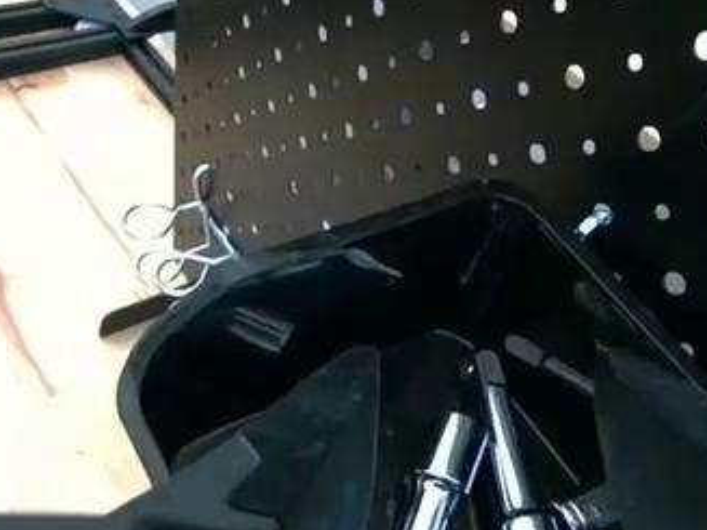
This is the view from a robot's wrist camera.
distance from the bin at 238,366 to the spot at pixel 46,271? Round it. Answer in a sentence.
I get 37 cm.
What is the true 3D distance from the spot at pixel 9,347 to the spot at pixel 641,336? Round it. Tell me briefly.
Roughly 40 cm.
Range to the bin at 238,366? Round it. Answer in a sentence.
It's roughly 16 cm from the lens.
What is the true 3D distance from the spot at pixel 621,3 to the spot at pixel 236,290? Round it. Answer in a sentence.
I'd say 11 cm.
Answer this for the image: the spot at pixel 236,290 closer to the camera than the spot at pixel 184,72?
yep
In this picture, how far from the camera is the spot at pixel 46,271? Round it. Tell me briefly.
48 cm or so.
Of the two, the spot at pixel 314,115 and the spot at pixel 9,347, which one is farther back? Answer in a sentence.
I think the spot at pixel 9,347.
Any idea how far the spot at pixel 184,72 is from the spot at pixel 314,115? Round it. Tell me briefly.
Straight line: 12 cm.
